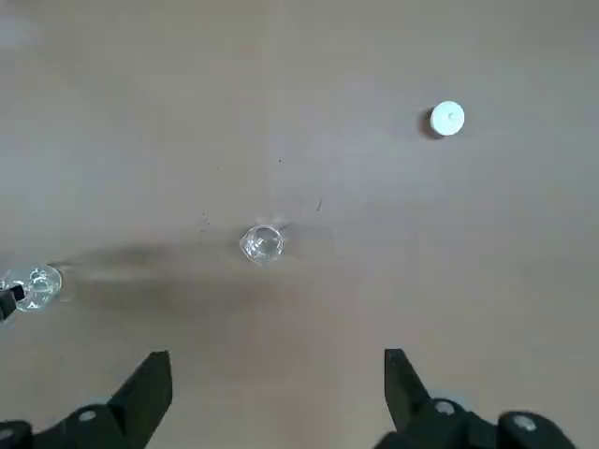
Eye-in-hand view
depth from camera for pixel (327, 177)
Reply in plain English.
About 60.3cm from the camera.
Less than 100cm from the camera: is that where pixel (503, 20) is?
yes
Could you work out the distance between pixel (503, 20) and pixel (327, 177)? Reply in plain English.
My estimate is 37.6cm.
